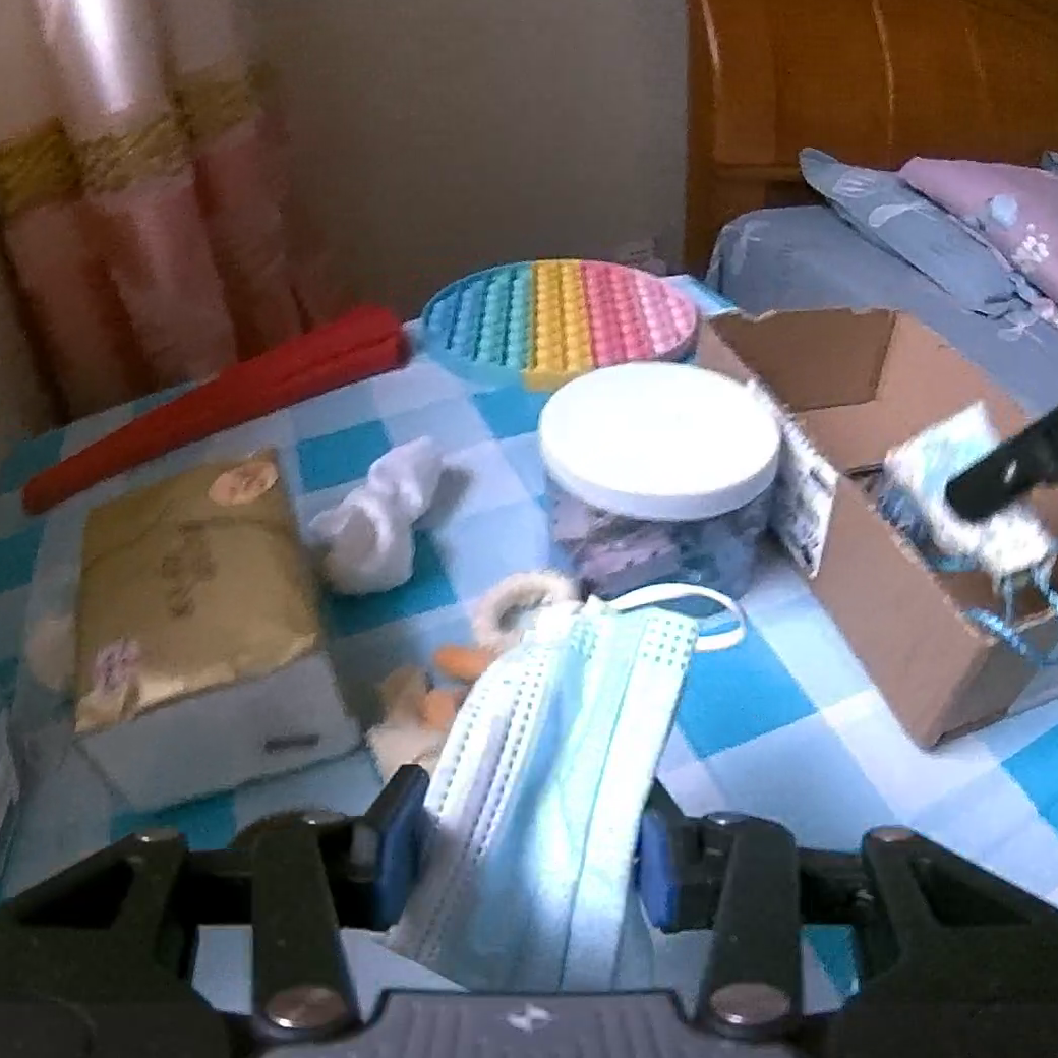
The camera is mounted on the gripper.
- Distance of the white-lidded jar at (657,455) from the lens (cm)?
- 28.4 cm, roughly.
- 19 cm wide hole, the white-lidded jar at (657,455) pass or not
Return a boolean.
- True
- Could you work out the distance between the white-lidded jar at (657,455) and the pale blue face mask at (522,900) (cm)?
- Close to 20.0 cm.
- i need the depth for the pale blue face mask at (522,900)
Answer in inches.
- 4.9 in or so.
